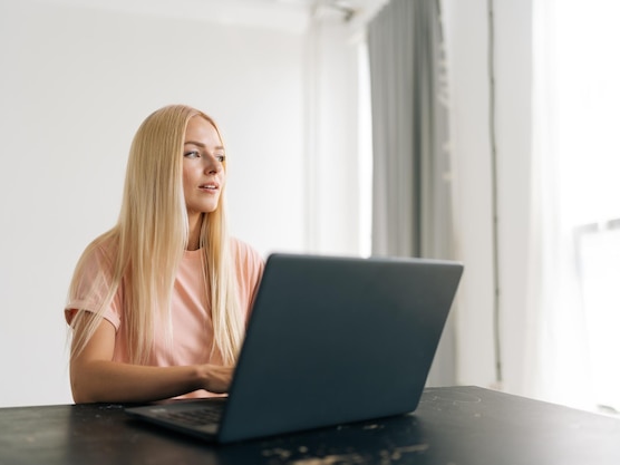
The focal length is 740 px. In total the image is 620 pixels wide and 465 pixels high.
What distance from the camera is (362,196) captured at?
4.43 meters

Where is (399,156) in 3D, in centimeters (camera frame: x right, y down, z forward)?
(43, -36, 353)

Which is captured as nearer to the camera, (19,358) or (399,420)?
(399,420)

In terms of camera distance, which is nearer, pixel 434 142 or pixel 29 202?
pixel 434 142

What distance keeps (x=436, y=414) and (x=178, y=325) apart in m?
0.70

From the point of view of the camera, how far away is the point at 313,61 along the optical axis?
458 centimetres

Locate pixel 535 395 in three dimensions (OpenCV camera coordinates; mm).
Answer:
(762, 549, 2484)

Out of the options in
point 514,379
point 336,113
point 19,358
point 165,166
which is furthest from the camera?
point 336,113

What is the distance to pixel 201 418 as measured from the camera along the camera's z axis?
0.97 meters

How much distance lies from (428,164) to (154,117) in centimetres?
181

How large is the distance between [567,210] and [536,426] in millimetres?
1567

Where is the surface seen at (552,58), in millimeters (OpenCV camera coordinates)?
(825, -592, 2503)

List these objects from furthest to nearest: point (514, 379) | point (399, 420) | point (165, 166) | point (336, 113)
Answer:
point (336, 113) > point (514, 379) > point (165, 166) > point (399, 420)

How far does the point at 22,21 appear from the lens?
404 centimetres

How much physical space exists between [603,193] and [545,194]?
24 centimetres

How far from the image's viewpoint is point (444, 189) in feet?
10.4

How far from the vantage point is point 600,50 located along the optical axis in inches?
90.8

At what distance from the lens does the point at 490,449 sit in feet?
2.84

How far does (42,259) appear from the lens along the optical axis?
394 cm

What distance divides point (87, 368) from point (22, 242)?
109 inches

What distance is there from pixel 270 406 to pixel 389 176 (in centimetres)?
282

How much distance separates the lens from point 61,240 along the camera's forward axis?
13.1ft

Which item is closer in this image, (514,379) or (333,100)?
(514,379)
